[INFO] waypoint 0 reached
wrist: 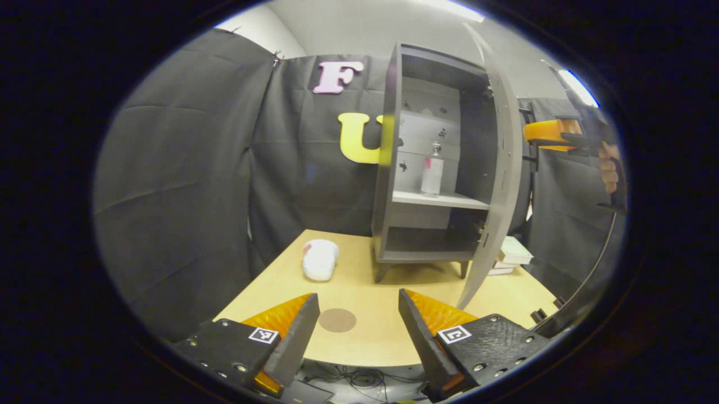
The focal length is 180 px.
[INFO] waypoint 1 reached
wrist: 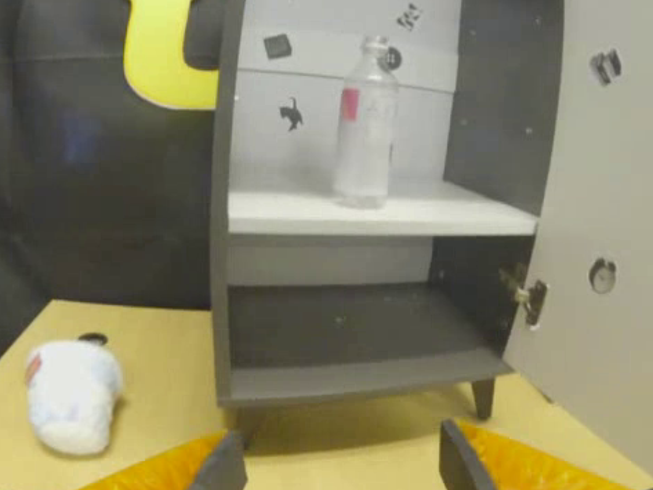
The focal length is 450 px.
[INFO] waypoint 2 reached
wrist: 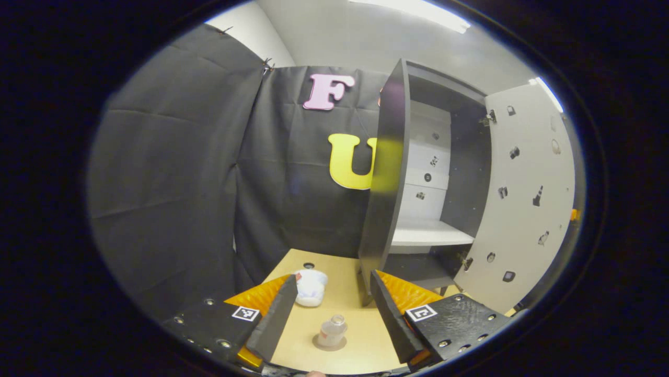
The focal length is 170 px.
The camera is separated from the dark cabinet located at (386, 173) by 57 cm.
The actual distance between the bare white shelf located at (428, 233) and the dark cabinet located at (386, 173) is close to 30 cm.
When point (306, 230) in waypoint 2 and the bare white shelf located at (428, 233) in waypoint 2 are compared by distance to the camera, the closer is the bare white shelf located at (428, 233) in waypoint 2.
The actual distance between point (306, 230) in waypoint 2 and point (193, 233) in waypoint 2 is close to 66 cm.
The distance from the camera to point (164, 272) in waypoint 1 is 95 cm.
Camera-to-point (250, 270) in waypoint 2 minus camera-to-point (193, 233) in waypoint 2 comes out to 41 cm.
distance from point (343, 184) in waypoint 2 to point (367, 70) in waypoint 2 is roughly 99 cm
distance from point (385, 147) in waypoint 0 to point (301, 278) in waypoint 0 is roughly 65 cm
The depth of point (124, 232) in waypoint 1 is 89 cm.
